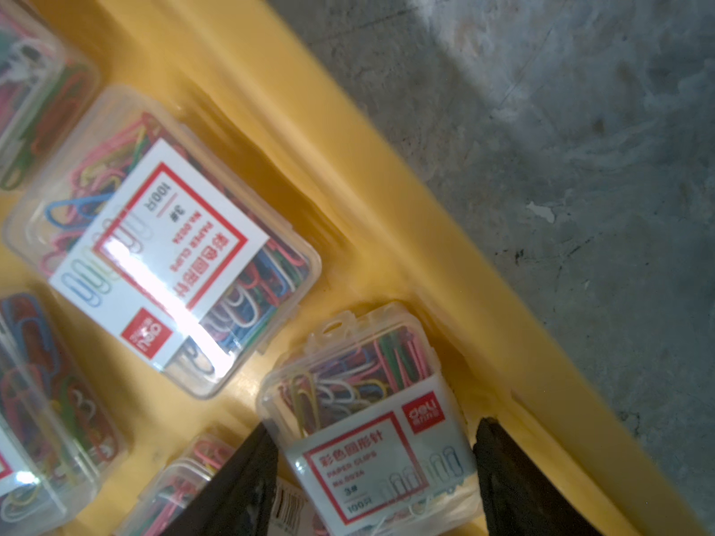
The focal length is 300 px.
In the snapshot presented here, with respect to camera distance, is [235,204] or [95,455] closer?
[235,204]

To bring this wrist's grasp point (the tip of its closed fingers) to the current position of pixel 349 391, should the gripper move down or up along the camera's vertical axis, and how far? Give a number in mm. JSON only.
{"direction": "up", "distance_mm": 17}

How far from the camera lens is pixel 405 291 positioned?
102 mm

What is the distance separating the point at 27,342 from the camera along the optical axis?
0.319 ft

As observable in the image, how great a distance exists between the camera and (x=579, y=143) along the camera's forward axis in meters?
0.104

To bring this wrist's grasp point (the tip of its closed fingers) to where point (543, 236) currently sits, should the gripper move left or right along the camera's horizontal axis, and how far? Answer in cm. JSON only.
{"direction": "right", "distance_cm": 6.4}

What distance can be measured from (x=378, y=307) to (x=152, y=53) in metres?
0.102

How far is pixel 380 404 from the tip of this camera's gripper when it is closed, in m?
0.017

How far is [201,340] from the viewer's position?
0.085 metres

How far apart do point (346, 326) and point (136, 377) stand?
80 millimetres

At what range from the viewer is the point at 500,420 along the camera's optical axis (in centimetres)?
10.8

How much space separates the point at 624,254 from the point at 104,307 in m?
0.170

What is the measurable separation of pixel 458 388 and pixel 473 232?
0.053 m

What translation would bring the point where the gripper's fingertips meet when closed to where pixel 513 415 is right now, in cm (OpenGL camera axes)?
(5.1, 0.0, -1.2)

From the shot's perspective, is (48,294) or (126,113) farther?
(48,294)

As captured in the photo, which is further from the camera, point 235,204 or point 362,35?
point 362,35

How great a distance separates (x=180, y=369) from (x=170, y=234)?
1.37 inches

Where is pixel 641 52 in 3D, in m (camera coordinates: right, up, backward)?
(0.098, 0.070, -0.099)

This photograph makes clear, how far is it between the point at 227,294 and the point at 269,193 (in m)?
0.035

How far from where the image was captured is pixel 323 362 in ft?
0.296

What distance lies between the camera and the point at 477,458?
0.092 meters

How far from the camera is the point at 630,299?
113 mm

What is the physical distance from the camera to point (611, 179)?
0.105 m

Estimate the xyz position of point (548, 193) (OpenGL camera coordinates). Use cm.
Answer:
(7.0, 2.5, -10.7)

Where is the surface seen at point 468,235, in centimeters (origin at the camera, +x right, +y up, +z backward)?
(4.1, 1.1, -11.0)
